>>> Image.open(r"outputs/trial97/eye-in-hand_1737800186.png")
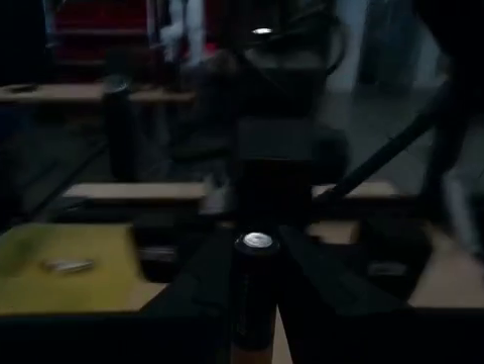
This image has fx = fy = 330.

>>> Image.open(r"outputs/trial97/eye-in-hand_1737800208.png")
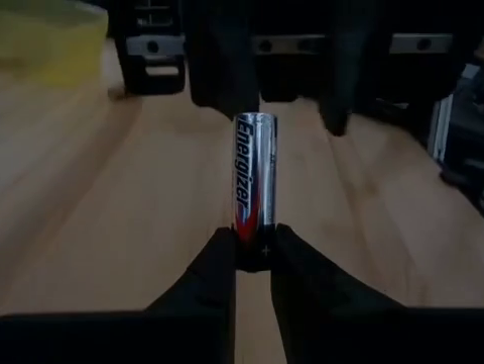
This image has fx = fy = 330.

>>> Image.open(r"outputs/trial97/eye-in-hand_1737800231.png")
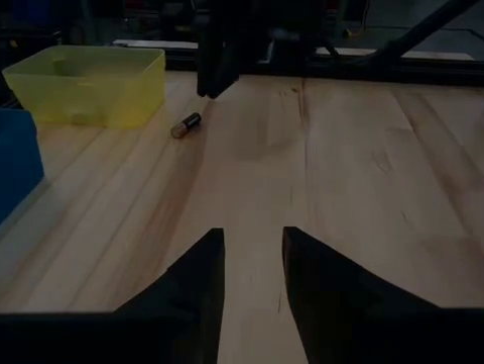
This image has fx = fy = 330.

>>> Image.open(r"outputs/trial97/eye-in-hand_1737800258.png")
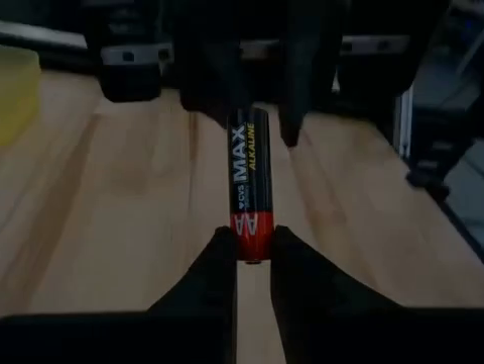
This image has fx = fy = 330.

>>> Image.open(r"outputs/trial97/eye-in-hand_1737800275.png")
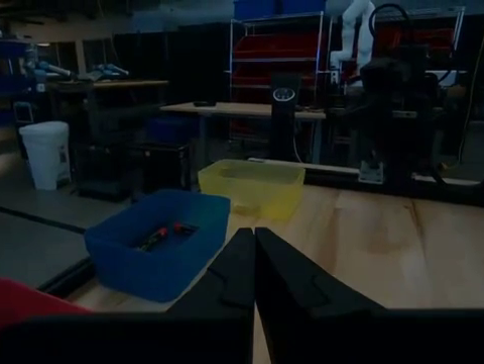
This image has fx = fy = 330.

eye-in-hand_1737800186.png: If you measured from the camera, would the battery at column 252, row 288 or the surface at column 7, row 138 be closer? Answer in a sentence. The battery at column 252, row 288 is in front.
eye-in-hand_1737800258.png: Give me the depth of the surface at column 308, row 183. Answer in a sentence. Its depth is about 42.9 cm.
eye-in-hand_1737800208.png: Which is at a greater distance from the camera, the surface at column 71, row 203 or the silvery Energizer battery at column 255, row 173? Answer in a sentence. The more distant is the surface at column 71, row 203.
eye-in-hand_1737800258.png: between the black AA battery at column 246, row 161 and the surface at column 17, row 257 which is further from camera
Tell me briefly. The surface at column 17, row 257, I'd say.
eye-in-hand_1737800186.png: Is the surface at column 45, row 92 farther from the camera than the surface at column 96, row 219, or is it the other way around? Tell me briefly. The surface at column 45, row 92.
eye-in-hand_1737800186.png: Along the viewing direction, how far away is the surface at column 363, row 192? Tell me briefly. Somewhere near 72.7 cm.
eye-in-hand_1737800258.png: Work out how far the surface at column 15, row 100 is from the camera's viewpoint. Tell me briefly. About 35.8 cm.
